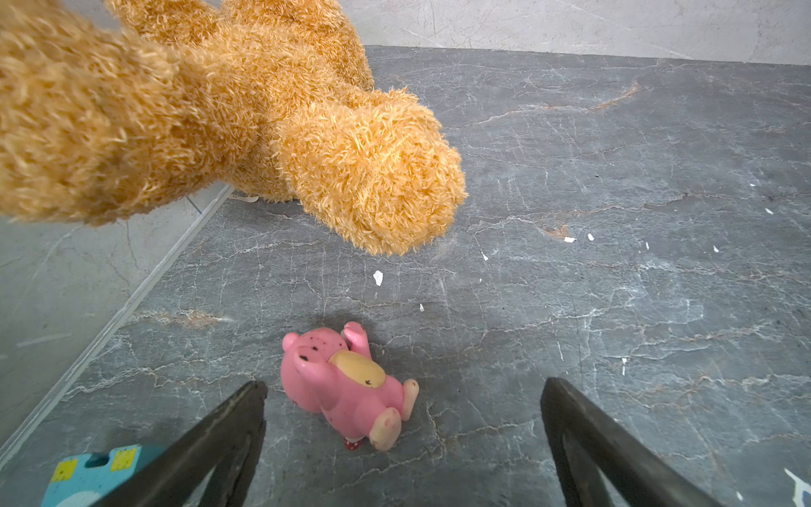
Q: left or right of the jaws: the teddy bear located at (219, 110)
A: left
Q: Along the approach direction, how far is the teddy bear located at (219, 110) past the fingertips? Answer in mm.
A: 77 mm
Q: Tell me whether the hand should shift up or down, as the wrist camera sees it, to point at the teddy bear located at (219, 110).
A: up
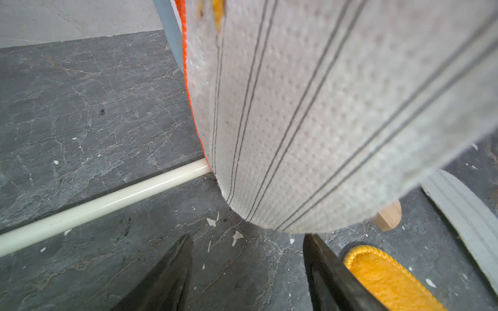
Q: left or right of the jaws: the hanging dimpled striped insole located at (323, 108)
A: right
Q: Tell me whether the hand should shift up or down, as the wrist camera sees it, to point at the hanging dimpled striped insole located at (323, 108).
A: up
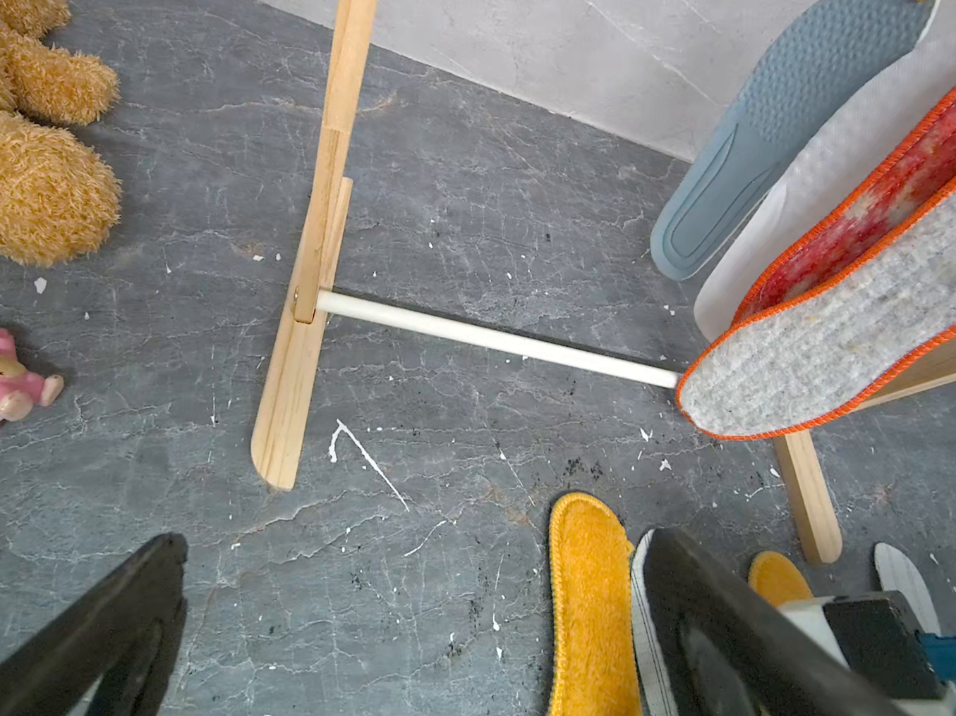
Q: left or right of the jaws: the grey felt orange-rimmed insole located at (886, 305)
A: right
